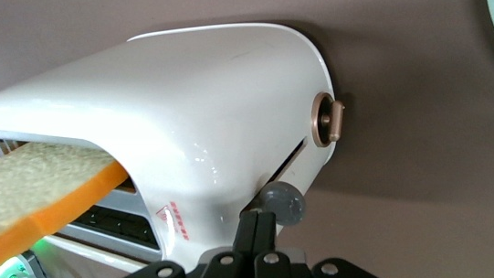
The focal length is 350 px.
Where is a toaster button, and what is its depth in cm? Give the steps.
Location: (285, 203)
Opposite edges: (265, 185), (301, 219)
Size in the image = √((301 - 265)² + (219 - 185)²) = 50 px
Actual size ≈ 2.4 cm
Depth = focal length · actual size / size in the image = 350 · 2.4 / 50 = 16.8 cm
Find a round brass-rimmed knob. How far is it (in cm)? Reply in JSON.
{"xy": [327, 117], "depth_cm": 25.7}
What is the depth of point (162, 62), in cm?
21.2
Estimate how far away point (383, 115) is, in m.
0.28
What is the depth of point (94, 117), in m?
0.18
